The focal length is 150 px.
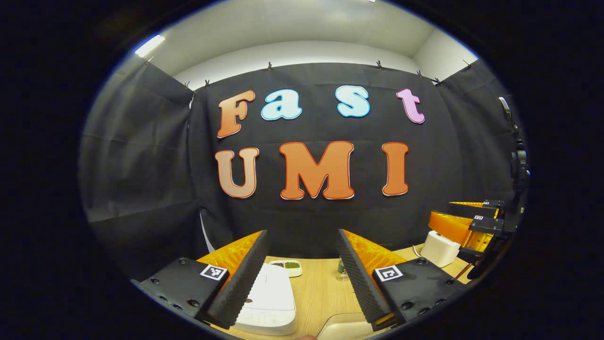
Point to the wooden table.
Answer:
(321, 293)

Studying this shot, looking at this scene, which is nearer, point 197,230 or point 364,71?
point 364,71

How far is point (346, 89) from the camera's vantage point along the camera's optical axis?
0.657 m

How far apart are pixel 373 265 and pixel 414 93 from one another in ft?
3.300

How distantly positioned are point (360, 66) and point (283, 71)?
47.9 centimetres

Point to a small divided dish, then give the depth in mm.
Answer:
[289, 266], 584 mm

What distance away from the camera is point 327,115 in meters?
0.676

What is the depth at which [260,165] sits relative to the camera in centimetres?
74.4

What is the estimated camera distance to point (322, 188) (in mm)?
680

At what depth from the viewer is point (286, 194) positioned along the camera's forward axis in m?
0.707

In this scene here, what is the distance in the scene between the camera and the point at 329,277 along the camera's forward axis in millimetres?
491

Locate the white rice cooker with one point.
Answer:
(269, 302)

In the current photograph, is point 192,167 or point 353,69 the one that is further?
point 192,167

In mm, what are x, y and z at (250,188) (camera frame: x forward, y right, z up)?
(760, -278, -94)

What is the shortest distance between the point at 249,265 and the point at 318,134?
0.671 meters

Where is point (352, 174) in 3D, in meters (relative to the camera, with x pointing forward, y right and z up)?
(0.659, 0.222, -0.010)

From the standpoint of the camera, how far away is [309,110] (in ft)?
2.281

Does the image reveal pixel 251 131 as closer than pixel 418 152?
No

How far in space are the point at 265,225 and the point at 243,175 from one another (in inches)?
12.84

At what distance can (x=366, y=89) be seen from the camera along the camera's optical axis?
2.108 feet
